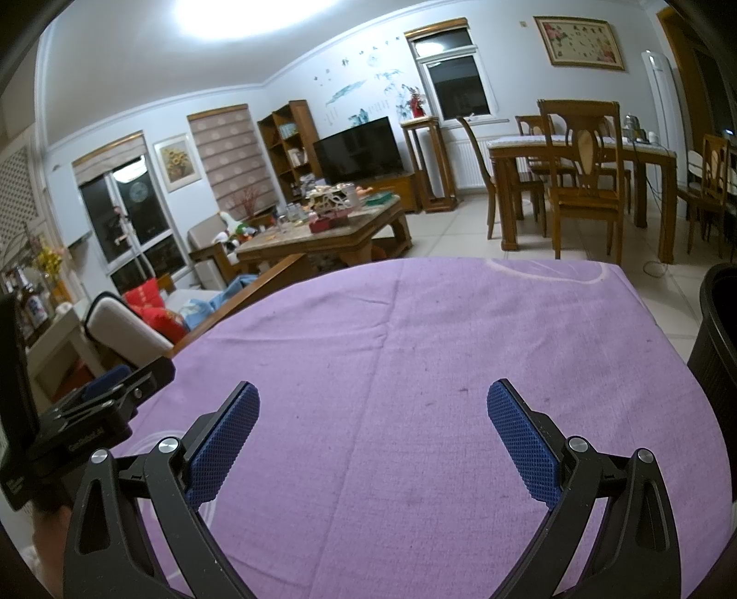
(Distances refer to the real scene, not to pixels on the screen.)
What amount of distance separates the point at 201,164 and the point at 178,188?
493mm

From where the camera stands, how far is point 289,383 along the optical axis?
24.9 cm

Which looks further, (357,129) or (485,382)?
(357,129)

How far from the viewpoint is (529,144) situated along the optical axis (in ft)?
4.25

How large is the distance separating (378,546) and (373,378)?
0.13 metres

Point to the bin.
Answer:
(721, 332)

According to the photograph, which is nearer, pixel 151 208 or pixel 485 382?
pixel 485 382

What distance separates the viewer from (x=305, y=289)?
37.1cm

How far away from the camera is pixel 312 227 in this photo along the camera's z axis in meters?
1.91

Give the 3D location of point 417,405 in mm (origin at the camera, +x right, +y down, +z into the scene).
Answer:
(34, 68, 196)

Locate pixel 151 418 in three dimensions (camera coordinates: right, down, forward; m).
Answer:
(-0.253, 0.125, 0.243)

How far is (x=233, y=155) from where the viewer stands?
3440 mm

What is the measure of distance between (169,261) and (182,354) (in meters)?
3.55

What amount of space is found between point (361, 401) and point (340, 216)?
5.995 feet

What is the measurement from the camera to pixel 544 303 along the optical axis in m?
0.23

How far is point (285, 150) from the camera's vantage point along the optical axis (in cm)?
371.3

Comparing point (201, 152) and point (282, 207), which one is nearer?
point (201, 152)

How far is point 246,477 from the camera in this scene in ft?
0.58
